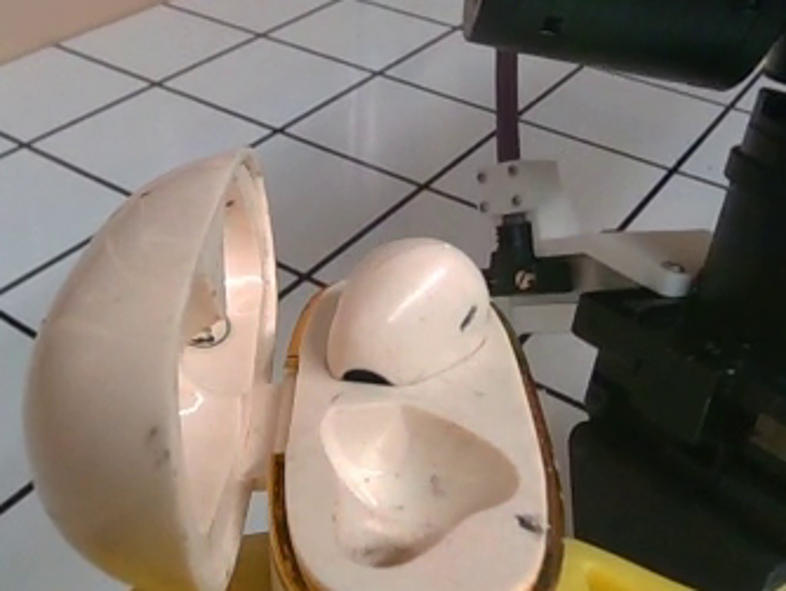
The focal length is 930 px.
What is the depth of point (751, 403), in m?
0.192
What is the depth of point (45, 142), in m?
0.521
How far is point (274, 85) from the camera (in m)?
0.587
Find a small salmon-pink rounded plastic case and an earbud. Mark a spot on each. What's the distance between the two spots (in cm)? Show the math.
Small salmon-pink rounded plastic case: pixel (398, 453), depth ~ 7.8 cm
Earbud: pixel (415, 304), depth ~ 8.4 cm
Gap across the image ~ 1.2 cm
Depth gap = 8.4 - 7.8 = 0.6 cm
Straight-line distance = sqrt(gap across the image**2 + depth gap**2) = sqrt(1.2**2 + 0.6**2) = 1.3 cm
